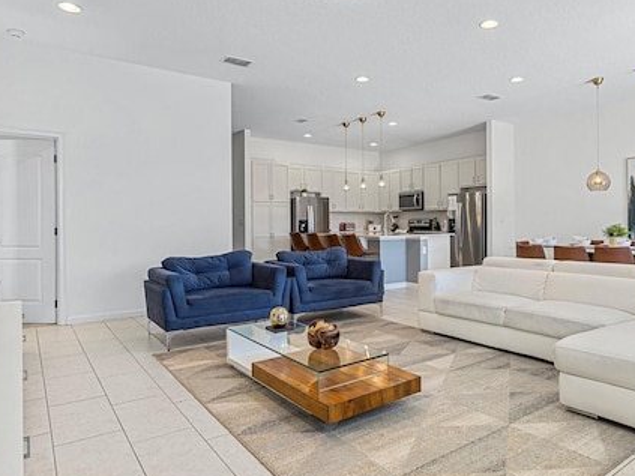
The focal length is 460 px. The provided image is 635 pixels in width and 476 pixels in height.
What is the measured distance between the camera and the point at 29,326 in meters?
5.29

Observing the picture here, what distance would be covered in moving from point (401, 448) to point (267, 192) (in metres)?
7.65

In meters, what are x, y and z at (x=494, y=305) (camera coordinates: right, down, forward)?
(1.55, 0.59, 3.86)

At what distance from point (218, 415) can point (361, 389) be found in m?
0.88

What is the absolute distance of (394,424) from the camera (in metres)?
2.64

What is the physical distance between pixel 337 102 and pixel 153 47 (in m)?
2.85

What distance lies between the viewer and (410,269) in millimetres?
8068

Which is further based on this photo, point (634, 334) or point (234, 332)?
point (234, 332)

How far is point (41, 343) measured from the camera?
4.58 m

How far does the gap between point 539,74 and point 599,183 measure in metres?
1.70

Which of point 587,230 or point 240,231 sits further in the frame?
point 240,231

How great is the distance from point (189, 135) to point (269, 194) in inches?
151

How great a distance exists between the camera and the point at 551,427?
249 cm

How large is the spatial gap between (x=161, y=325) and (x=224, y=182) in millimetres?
2402

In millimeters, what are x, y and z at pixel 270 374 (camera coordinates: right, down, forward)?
(-283, 867, 3004)

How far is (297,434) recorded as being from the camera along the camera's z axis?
2.59 metres

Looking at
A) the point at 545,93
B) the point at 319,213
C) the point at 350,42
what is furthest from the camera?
the point at 319,213

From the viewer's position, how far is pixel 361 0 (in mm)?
3655

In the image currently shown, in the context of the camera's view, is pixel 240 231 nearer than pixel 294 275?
No

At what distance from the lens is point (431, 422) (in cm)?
263

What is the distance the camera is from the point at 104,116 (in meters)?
5.36

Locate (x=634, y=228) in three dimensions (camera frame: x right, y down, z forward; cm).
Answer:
(477, -13, 641)

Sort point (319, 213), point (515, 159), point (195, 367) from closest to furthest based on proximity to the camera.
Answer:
point (195, 367) < point (515, 159) < point (319, 213)
